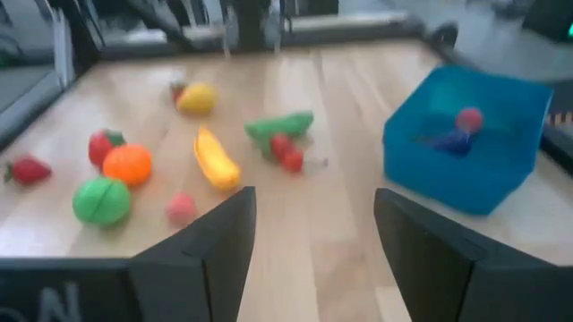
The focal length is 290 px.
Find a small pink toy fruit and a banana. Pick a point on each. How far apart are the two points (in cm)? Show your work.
Small pink toy fruit: pixel (180, 211), depth ≈ 29.1 cm
Banana: pixel (221, 171), depth ≈ 31.0 cm
Difference in the image plane ≈ 5.4 cm
Depth difference = 31.0 - 29.1 = 1.9 cm
Straight-line distance = √(difference in the image plane² + depth difference²) = √(5.4² + 1.9²) = 5.7 cm
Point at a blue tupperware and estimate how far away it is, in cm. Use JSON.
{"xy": [470, 182], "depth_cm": 26.0}
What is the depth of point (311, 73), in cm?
54.4
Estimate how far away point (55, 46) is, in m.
0.575
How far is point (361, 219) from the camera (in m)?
0.296
